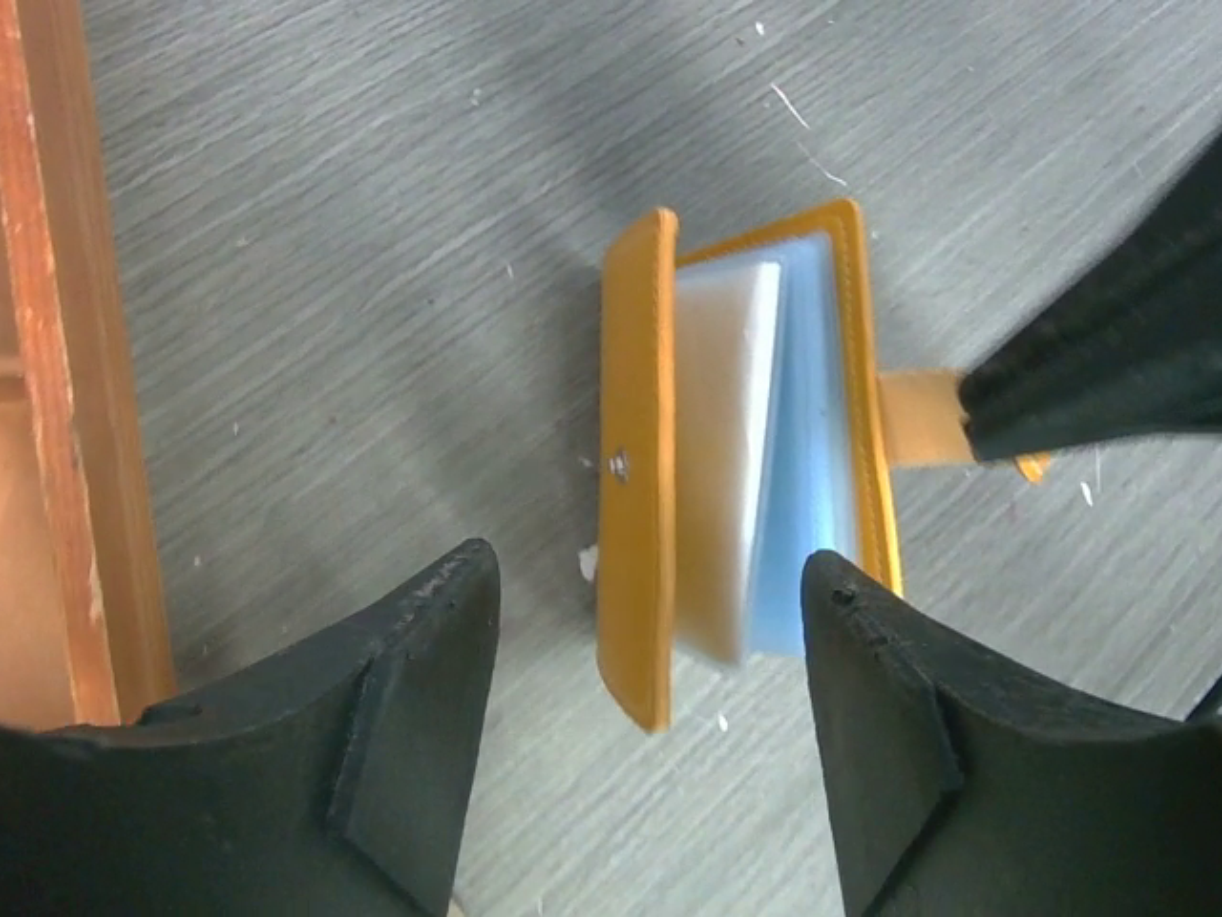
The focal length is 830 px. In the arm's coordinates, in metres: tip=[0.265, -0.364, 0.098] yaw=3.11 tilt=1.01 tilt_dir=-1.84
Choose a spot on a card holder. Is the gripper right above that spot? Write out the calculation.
Card holder: at (758, 430)
Spot straight below the gripper: (543, 556)
Offset right in the image ~ 0.034 m
Offset up in the image ~ 0.028 m
Image right, in the arm's axes = (cos(yaw), sin(yaw)) = (cos(3.11), sin(3.11)) = (-1.000, 0.032)
Image up, in the arm's axes = (-sin(yaw), cos(yaw)) = (-0.032, -1.000)
Move = offset right * image right + offset up * image up = 0.034 * (-1.000, 0.032) + 0.028 * (-0.032, -1.000) = (-0.035, -0.027) m
Goal = tip + move = (0.265, -0.364) + (-0.035, -0.027) = (0.230, -0.391) m
Length of the move = sqrt((-0.035)**2 + (-0.027)**2) = 0.044 m
Lined up (within 0.02 m)? 0.044 >= 0.02, so no
